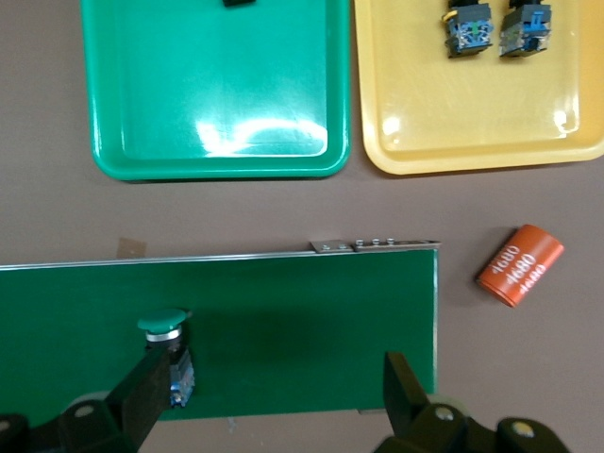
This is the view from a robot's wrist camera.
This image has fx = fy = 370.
Someone meant to say 'the right one' of the orange cylinder at (529, 254) and the green-capped button at (158, 323), as the camera sees them, but said 'the left one' by mistake. Which did they intend, the green-capped button at (158, 323) or the orange cylinder at (529, 254)?
=> The orange cylinder
Placing cropped thumbnails of the orange cylinder at (529, 254) and the green-capped button at (158, 323) side by side in their original left-to-right order, which would be at the left end, the orange cylinder at (529, 254) or the green-capped button at (158, 323)?
=> The green-capped button
Imagine arms parked at each side of the frame. Which arm, right or left, would need to stretch less to reach the yellow tray at (485, 110)?
=> Right
